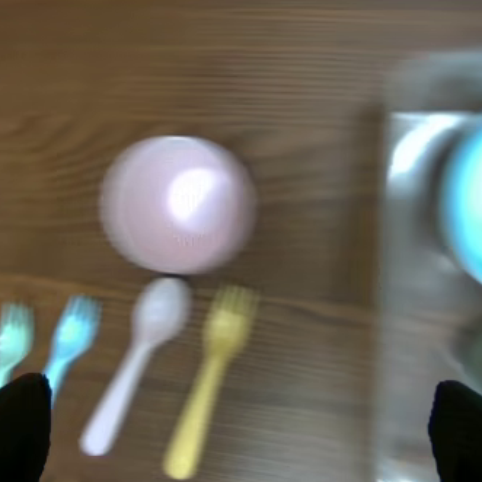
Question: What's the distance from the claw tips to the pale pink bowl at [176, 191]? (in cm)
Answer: 18 centimetres

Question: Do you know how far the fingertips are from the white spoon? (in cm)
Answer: 26 centimetres

